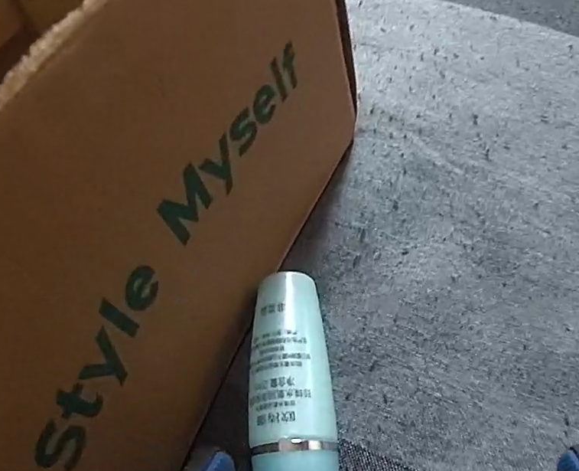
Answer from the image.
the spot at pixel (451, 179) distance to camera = 177 mm.
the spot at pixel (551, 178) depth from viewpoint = 168 mm.
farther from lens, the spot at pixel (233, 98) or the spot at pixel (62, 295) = The spot at pixel (233, 98).
